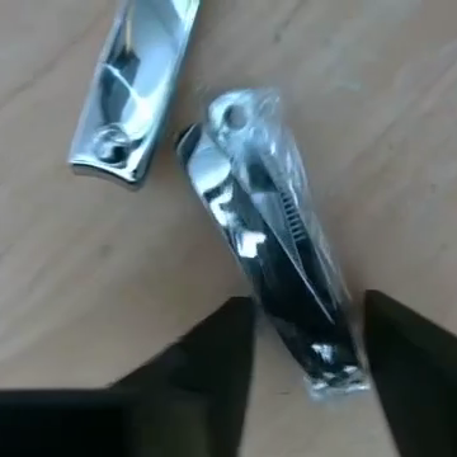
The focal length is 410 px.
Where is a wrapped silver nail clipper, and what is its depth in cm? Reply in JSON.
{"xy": [271, 241], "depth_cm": 9.1}
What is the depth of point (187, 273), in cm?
10.1
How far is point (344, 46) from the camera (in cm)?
9.2
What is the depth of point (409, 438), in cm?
7.8
